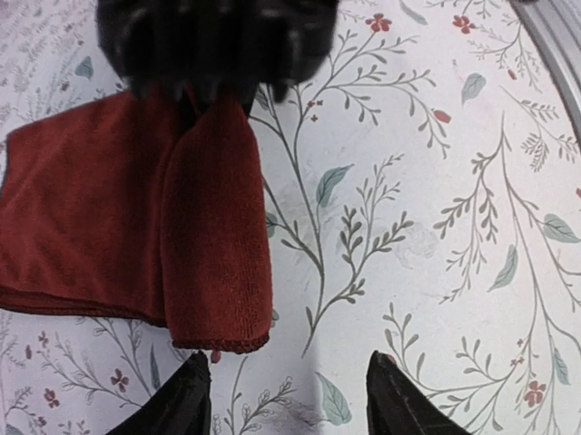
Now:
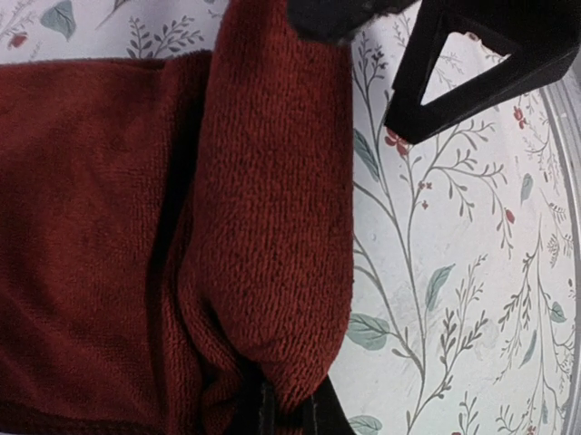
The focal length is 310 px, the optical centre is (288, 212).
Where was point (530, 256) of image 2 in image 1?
[486, 156]
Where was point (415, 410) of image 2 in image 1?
[317, 309]
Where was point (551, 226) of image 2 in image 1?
[527, 124]
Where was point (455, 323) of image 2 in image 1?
[359, 222]
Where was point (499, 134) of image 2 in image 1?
[425, 44]
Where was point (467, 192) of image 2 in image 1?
[371, 101]
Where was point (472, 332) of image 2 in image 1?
[388, 233]
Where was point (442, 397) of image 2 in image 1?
[353, 302]
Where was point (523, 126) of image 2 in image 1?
[469, 31]
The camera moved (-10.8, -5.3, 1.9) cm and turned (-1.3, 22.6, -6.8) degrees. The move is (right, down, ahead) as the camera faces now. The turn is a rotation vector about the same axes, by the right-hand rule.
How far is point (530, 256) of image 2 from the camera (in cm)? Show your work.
Same point in image 1: (486, 156)
Lens distortion: too large to triangulate
Depth ≈ 15.6 cm
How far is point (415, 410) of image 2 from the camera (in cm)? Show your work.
Same point in image 1: (317, 309)
Lens distortion: too large to triangulate
Depth ≈ 11.8 cm
